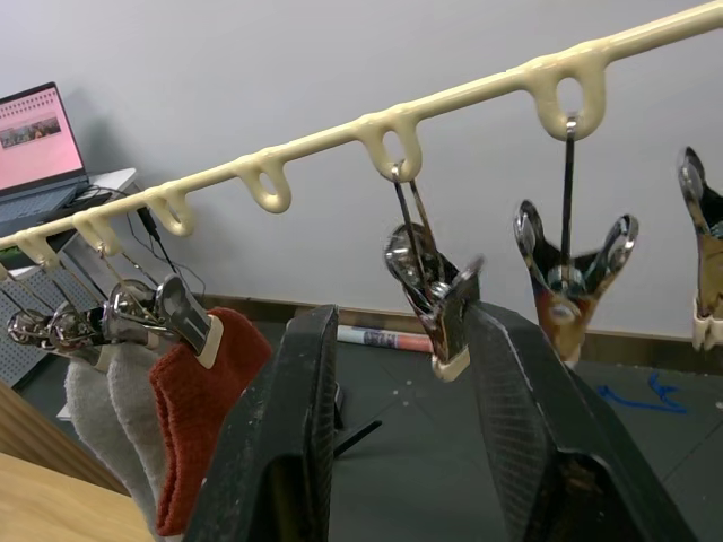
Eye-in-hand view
For the surface at column 115, row 464 versus the surface at column 324, row 443, closer to the camera is the surface at column 324, row 443.
For the surface at column 37, row 122 versus the surface at column 299, row 403, closer to the camera is the surface at column 299, row 403.
For the surface at column 280, row 426 versus the surface at column 42, row 507, closer to the camera is the surface at column 280, row 426.
